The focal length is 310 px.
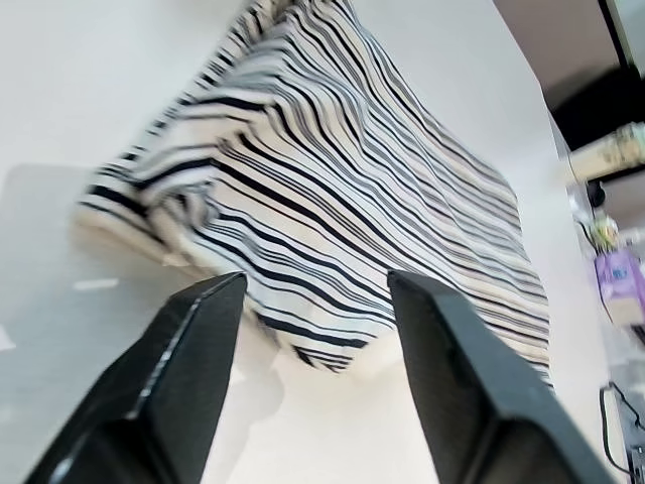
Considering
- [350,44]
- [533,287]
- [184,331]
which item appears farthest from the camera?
[533,287]

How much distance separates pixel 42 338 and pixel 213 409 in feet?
0.202

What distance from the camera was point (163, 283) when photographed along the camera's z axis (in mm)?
112

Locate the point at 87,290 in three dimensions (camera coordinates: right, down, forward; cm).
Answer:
(-7.7, 1.0, 10.1)

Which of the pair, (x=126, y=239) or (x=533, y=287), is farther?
(x=533, y=287)

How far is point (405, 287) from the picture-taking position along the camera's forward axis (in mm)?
83

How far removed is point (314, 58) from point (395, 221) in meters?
0.114

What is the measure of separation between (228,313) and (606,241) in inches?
31.72

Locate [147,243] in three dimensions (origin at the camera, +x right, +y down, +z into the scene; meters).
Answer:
(-0.062, -0.006, 0.109)

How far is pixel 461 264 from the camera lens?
24.9 centimetres

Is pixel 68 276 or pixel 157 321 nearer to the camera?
pixel 157 321

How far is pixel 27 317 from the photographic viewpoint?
0.302 ft

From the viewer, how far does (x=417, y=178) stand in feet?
0.802

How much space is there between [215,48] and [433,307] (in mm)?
171

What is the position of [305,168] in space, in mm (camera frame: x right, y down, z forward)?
(-8, -49, 163)

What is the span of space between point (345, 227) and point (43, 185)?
12.8 centimetres

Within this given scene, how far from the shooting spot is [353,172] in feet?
0.626

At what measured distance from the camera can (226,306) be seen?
86mm

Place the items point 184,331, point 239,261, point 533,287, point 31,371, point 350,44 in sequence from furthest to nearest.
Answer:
point 533,287
point 350,44
point 239,261
point 31,371
point 184,331

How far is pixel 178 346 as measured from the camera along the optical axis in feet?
0.200

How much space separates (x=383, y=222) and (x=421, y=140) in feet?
0.377

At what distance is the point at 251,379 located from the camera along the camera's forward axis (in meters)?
0.124

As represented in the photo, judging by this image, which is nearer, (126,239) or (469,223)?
(126,239)
